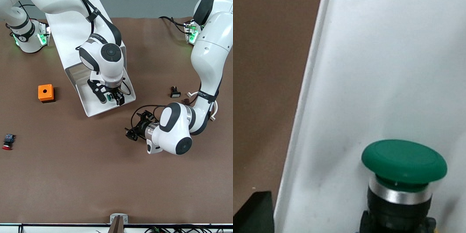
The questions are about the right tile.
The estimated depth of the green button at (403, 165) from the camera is 15 cm.
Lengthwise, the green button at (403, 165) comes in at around 4 cm.
